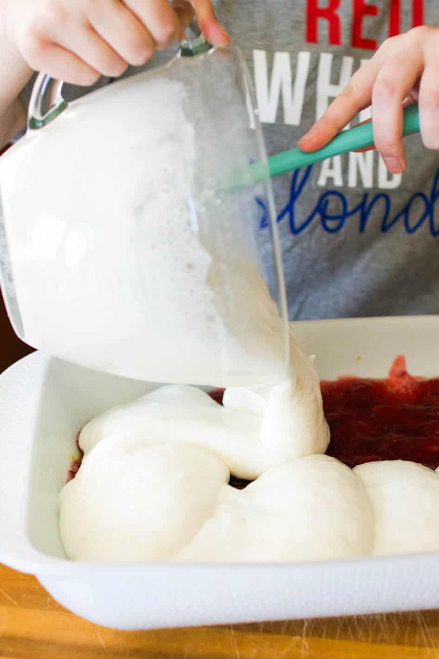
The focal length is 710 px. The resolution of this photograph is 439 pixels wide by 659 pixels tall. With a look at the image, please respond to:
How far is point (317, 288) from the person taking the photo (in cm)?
93

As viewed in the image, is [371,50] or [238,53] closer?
[238,53]

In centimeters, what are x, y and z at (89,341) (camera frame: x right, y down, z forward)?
(-8, 1, 46)

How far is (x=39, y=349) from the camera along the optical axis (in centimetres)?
51

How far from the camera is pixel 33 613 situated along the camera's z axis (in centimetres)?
52

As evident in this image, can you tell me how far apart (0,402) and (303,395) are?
9.7 inches

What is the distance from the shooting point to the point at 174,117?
16.7 inches

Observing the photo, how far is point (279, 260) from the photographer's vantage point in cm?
44

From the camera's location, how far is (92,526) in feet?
1.64

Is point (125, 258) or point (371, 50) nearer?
point (125, 258)

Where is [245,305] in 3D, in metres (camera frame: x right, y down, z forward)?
(0.02, -0.01, 0.45)

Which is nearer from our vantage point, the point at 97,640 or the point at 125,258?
the point at 125,258

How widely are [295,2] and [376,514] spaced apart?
1.84 feet

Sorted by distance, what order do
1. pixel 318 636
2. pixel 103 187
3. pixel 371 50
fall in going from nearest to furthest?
pixel 103 187 → pixel 318 636 → pixel 371 50

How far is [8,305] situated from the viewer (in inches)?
19.1

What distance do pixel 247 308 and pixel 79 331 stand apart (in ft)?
0.35

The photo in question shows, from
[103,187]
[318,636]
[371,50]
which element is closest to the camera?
[103,187]

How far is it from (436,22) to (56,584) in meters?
0.69

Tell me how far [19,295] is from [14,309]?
0.9 inches

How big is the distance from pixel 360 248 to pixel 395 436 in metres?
0.33

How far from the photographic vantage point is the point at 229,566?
0.41 m

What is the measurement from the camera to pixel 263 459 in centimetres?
57

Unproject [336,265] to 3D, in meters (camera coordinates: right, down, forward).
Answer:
(0.15, -0.08, 0.91)
